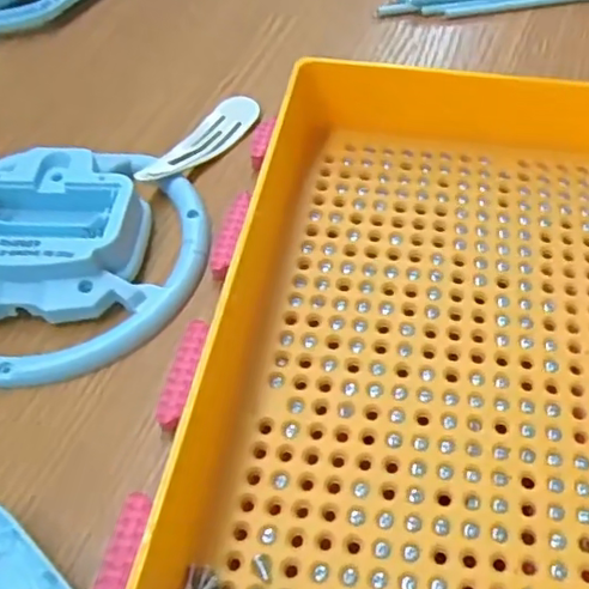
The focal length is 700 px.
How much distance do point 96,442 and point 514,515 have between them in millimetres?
122

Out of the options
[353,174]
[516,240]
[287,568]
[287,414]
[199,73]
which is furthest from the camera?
[199,73]

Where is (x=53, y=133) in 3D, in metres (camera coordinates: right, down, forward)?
(-0.097, -0.066, 0.297)

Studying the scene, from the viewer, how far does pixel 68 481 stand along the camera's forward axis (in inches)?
8.20

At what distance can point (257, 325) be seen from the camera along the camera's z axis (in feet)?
0.696

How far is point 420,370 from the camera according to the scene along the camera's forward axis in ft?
0.644

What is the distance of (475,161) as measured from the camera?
245 mm

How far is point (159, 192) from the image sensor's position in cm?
27.3

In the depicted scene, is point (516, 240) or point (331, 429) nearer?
point (331, 429)

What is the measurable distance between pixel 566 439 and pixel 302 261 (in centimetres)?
9.6

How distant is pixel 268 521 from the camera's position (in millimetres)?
177

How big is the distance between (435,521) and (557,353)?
6.1 cm

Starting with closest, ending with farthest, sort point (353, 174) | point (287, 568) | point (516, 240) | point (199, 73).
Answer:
1. point (287, 568)
2. point (516, 240)
3. point (353, 174)
4. point (199, 73)

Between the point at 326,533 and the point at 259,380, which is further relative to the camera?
the point at 259,380

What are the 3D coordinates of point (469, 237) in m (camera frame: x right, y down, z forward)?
(0.058, -0.019, 0.224)

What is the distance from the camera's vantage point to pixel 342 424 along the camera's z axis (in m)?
0.189

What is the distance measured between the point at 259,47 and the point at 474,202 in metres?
0.151

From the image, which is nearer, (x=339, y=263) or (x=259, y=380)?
(x=259, y=380)

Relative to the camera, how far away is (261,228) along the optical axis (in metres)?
0.234

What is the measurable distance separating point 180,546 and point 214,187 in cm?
14.3

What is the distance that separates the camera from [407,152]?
0.823 feet

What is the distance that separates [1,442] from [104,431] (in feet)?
0.094

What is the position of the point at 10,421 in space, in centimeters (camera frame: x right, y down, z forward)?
(-8.4, 3.8, 22.2)
